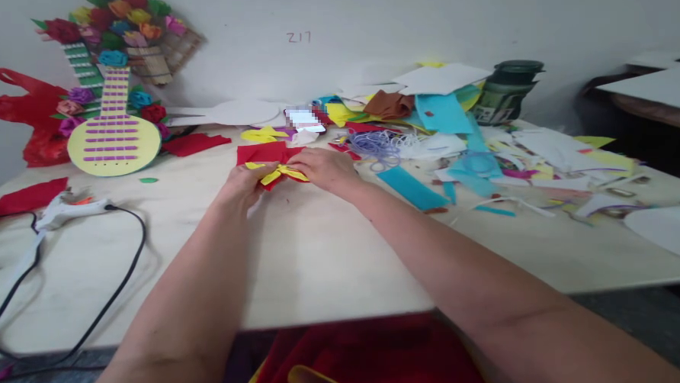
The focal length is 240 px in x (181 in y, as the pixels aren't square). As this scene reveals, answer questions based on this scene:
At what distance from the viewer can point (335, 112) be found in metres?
0.607

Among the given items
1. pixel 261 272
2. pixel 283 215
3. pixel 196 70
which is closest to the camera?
pixel 261 272

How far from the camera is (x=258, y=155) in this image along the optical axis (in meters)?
0.490

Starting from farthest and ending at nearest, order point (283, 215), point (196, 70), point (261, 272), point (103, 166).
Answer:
point (196, 70), point (103, 166), point (283, 215), point (261, 272)

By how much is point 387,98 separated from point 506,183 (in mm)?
334

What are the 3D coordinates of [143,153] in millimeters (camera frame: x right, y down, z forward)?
(-423, -103, 431)

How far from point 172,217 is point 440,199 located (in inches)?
16.64

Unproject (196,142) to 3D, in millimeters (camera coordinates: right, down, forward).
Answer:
(-365, -162, 537)

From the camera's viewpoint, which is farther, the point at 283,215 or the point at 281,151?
the point at 281,151

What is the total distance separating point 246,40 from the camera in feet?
1.691

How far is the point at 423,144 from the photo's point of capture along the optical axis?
1.647 feet

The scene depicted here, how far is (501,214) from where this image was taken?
1.295 ft

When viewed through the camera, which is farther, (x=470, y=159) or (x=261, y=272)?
(x=470, y=159)

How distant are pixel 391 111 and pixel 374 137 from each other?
0.103 m

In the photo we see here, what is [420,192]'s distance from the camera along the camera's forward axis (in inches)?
16.90

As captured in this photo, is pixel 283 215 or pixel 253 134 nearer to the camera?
pixel 283 215

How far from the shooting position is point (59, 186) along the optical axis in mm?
392

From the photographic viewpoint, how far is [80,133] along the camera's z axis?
38.9 cm

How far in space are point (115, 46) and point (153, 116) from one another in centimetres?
25.3

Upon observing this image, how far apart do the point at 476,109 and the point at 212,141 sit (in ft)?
2.104

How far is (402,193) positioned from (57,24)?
2.727 ft

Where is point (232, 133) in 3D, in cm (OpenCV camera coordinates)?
(-29.0, -20.6, 58.7)

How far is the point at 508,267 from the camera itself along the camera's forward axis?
0.856 ft
